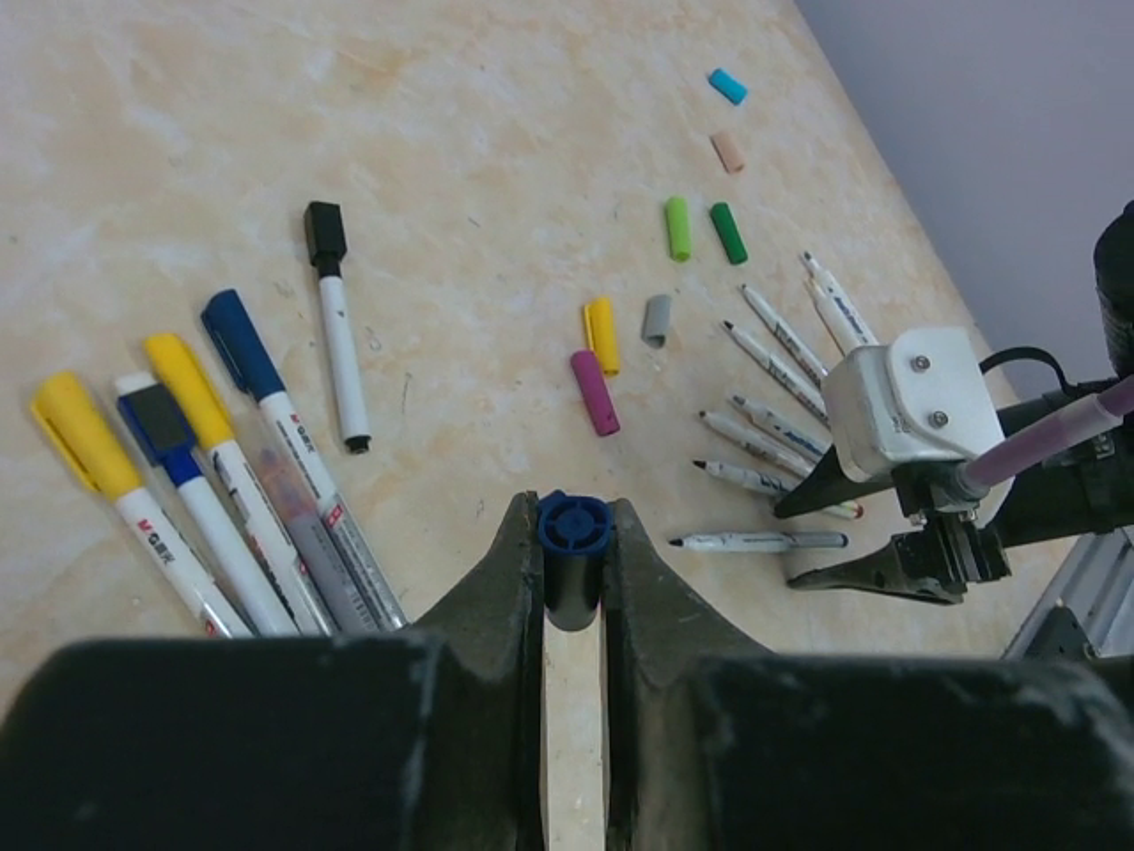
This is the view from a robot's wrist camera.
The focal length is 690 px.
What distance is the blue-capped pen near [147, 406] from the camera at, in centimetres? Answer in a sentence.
The blue-capped pen near [147, 406] is at a depth of 21.4 centimetres.
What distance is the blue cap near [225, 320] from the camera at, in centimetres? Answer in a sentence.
The blue cap near [225, 320] is at a depth of 24.1 centimetres.
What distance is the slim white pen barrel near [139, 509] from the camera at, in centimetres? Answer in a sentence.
The slim white pen barrel near [139, 509] is at a depth of 20.5 centimetres.
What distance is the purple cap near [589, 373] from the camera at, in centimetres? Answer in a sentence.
The purple cap near [589, 373] is at a depth of 33.2 centimetres.
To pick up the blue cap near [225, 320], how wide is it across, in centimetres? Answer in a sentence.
Side to side, the width of the blue cap near [225, 320] is about 1.4 centimetres.
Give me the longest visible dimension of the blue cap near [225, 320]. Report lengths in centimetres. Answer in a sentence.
Measured along its longest side, the blue cap near [225, 320] is about 4.0 centimetres.
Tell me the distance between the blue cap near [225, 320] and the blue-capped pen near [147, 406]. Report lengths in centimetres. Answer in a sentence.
Between the blue cap near [225, 320] and the blue-capped pen near [147, 406], the distance is 4.2 centimetres.
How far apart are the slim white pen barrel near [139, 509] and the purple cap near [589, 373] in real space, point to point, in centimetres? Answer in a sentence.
The slim white pen barrel near [139, 509] and the purple cap near [589, 373] are 19.3 centimetres apart.
